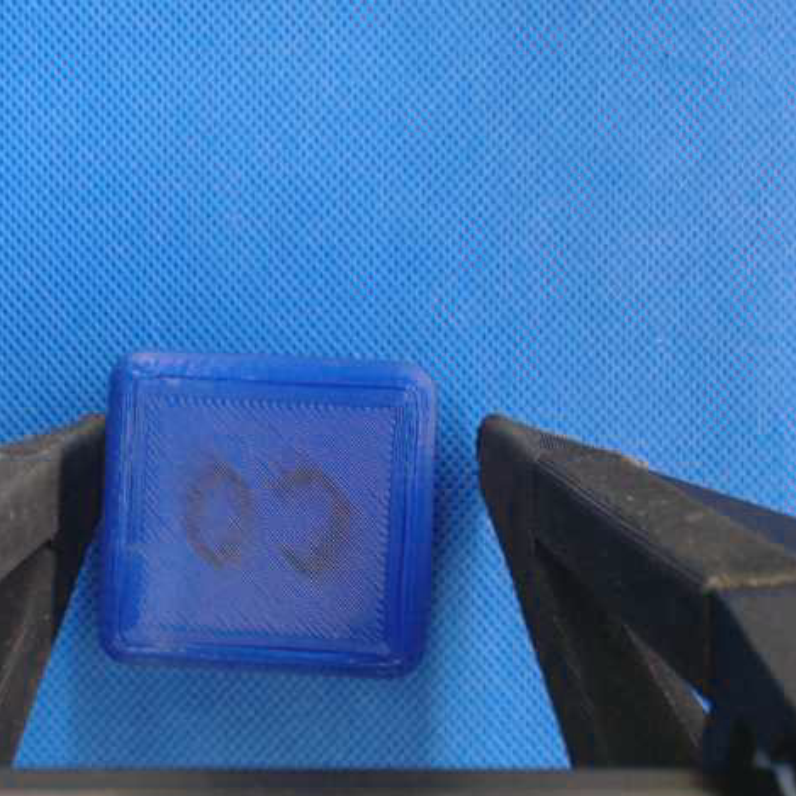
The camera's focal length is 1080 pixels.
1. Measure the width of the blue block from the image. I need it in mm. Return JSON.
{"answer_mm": 43}
